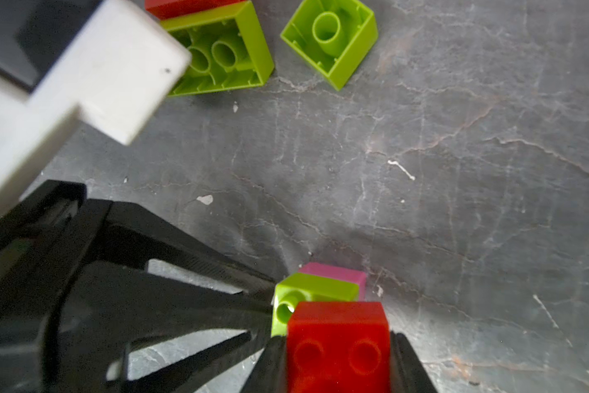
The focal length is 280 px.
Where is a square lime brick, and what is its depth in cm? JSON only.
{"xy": [329, 32], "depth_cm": 13.3}
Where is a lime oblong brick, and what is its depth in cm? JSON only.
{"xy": [301, 287], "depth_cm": 11.3}
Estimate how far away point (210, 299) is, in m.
0.107
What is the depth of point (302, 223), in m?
0.152
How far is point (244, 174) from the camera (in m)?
0.162
